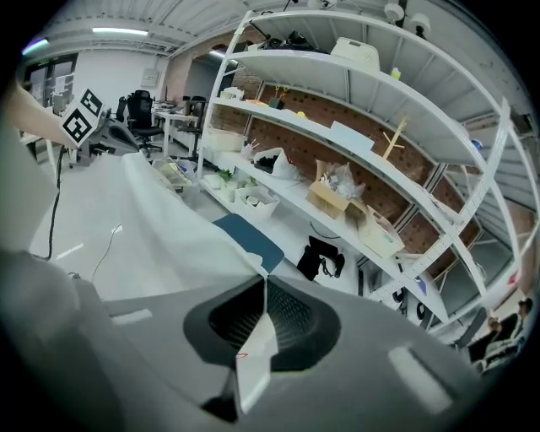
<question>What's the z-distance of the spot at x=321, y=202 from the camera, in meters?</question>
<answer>0.715 meters or so.</answer>
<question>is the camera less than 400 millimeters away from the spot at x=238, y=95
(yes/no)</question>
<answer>no</answer>
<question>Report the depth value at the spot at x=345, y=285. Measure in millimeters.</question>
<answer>870 millimeters from the camera.</answer>
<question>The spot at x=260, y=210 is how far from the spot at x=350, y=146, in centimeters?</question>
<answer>Somewhere around 71.1 centimeters.</answer>
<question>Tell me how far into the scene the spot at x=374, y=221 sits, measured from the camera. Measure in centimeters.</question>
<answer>Looks like 56.7 centimeters.</answer>
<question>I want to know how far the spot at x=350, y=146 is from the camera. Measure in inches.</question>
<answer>It's 20.1 inches away.</answer>
